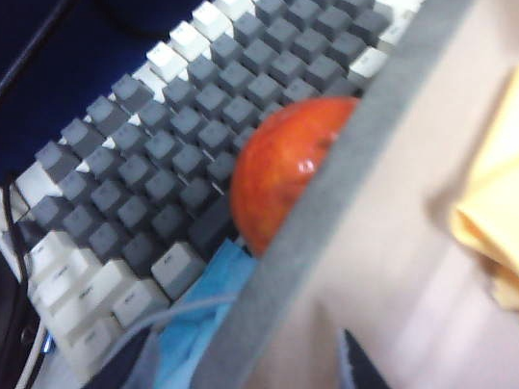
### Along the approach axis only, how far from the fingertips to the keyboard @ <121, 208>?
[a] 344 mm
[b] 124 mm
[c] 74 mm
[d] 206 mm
b

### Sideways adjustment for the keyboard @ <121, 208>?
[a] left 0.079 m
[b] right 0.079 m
a

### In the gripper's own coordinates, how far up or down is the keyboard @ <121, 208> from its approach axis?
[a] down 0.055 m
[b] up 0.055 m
a

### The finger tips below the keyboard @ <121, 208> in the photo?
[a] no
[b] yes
b

